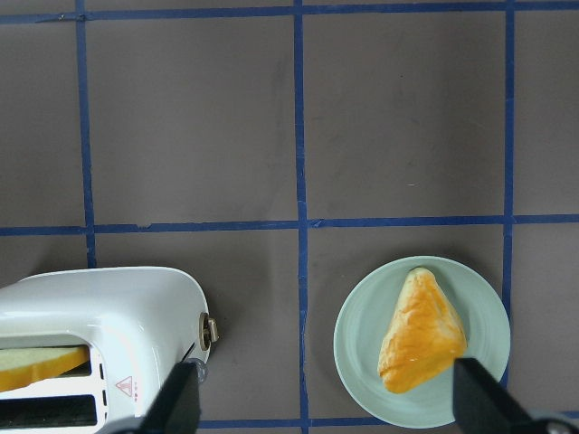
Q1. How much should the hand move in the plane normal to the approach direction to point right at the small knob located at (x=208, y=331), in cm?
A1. To line the gripper up with the small knob located at (x=208, y=331) in its own frame, it should move 10.2 cm left and 9.0 cm down.

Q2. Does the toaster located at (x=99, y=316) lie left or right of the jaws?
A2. From what I can see, left.

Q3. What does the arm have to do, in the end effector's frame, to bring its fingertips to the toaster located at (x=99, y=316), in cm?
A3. Using the gripper's own axes, the move from the fingertips to the toaster located at (x=99, y=316) is 16.4 cm left, 3.6 cm down and 16.9 cm forward.

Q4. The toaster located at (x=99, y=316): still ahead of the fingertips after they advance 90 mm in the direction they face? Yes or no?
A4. Yes.

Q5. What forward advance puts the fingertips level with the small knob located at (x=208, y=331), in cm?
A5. 28.1 cm in the pointing direction.

